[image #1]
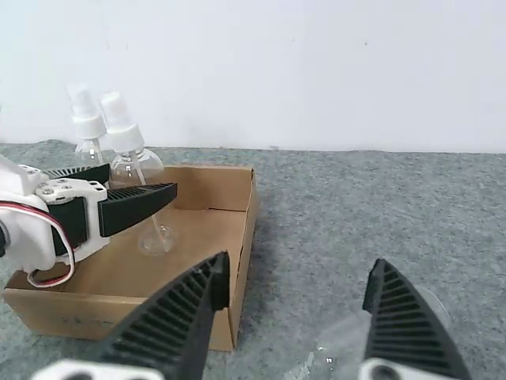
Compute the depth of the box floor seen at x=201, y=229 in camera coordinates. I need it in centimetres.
42.7 centimeters
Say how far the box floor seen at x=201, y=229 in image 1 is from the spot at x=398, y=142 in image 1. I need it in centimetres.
35.7 centimeters
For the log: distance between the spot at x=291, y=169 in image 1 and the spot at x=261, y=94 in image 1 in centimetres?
12.5 centimeters
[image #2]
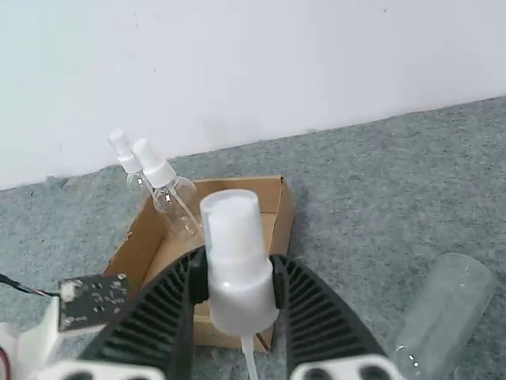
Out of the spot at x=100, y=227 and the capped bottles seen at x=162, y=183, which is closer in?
the capped bottles seen at x=162, y=183
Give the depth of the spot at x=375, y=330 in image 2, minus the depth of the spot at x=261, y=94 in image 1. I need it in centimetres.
-21.7 centimeters
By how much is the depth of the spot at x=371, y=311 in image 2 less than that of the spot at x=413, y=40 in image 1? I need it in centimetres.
13.7 centimeters
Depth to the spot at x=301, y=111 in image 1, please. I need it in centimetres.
56.3 centimeters
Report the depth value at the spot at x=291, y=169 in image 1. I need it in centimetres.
53.6 centimeters
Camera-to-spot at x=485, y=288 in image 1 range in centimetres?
34.7 centimeters
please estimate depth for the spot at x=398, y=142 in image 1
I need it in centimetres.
58.2 centimeters
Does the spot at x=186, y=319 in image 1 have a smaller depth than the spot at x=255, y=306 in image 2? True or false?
true
